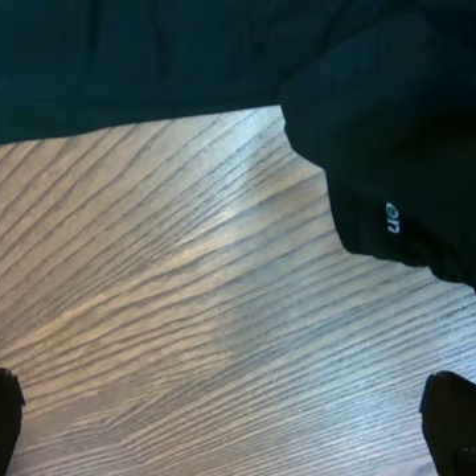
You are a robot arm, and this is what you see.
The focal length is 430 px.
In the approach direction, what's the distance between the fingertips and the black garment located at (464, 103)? 6.7 cm
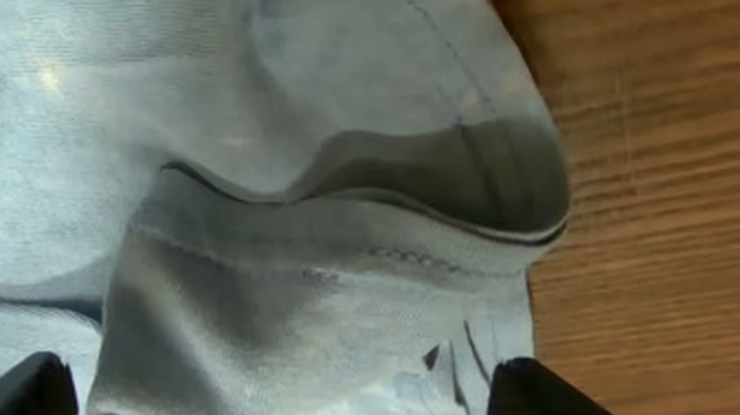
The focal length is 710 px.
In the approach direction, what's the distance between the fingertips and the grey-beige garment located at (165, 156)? 6.5 cm
